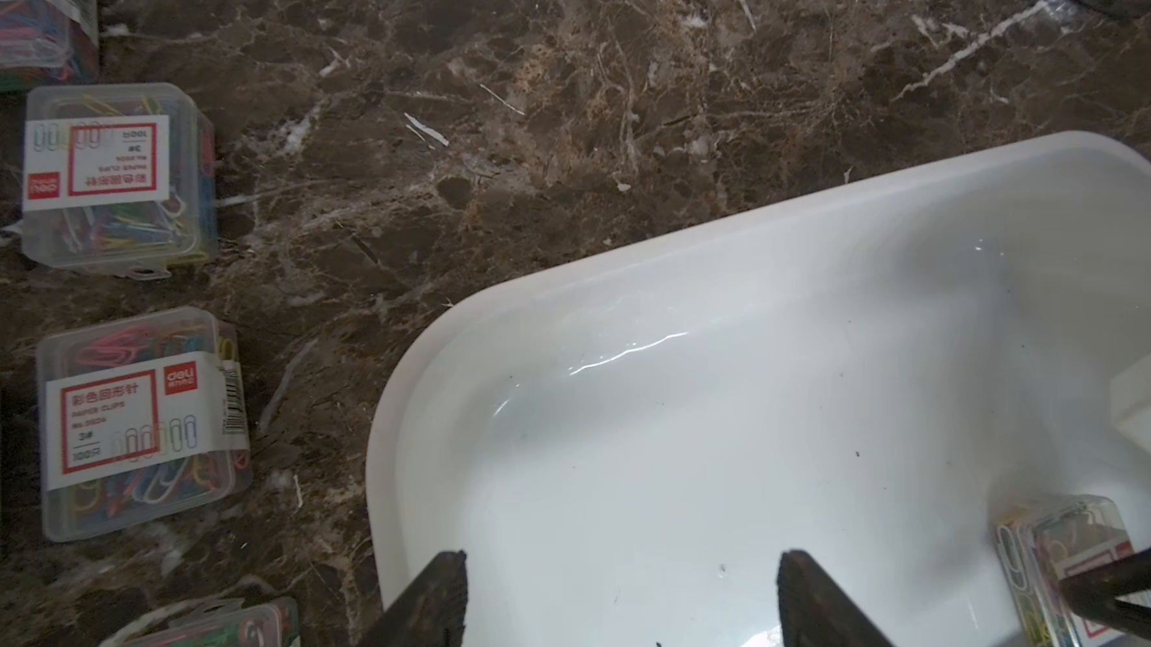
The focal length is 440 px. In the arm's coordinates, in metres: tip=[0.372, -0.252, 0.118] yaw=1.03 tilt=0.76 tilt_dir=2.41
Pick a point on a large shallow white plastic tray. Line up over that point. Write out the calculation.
Large shallow white plastic tray: pixel (813, 372)
Going straight down, the gripper lands at: (579, 518)
Error right in the image ≈ 0.118 m
Error up in the image ≈ 0.062 m
Image right, in the arm's axes = (cos(yaw), sin(yaw)) = (cos(1.03), sin(1.03)) = (0.515, 0.857)
Image up, in the arm's axes = (-sin(yaw), cos(yaw)) = (-0.857, 0.515)
Move = error right × image right + error up × image up = 0.118 × (0.515, 0.857) + 0.062 × (-0.857, 0.515) = (0.008, 0.133) m
Target = tip + move = (0.372, -0.252) + (0.008, 0.133) = (0.380, -0.119) m
Length of the move = √(0.008² + 0.133²) = 0.133 m
Lined up already (within 0.02 m)? 0.133 ≥ 0.02, so no
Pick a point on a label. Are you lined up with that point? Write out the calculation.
Label: pixel (149, 413)
Going straight down, the gripper lands at: (579, 518)
Error right in the image ≈ -0.155 m
Error up in the image ≈ 0.039 m
Image right, in the arm's axes = (cos(yaw), sin(yaw)) = (cos(1.03), sin(1.03)) = (0.515, 0.857)
Image up, in the arm's axes = (-sin(yaw), cos(yaw)) = (-0.857, 0.515)
Move = error right × image right + error up × image up = -0.155 × (0.515, 0.857) + 0.039 × (-0.857, 0.515) = (-0.113, -0.113) m
Target = tip + move = (0.372, -0.252) + (-0.113, -0.113) = (0.259, -0.365) m
Length of the move = √((-0.113)² + (-0.113)²) = 0.160 m
Lined up (within 0.02 m)? 0.160 ≥ 0.02, so no
